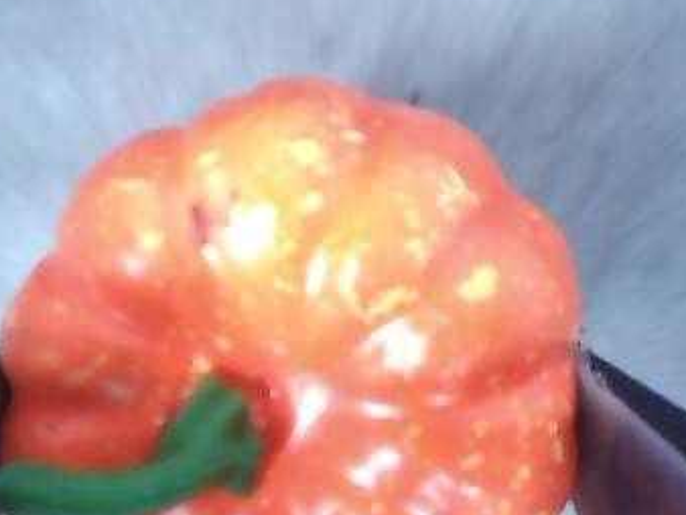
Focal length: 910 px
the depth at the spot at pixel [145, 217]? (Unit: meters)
0.11 meters from the camera.
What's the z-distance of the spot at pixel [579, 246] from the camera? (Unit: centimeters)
Approximately 22 centimeters.
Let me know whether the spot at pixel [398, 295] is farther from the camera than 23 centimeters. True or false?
False.
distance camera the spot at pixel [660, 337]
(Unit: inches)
Roughly 9 inches.
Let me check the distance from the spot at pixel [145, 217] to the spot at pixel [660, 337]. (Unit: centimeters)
That's roughly 15 centimeters.
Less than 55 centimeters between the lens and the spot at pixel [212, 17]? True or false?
True.
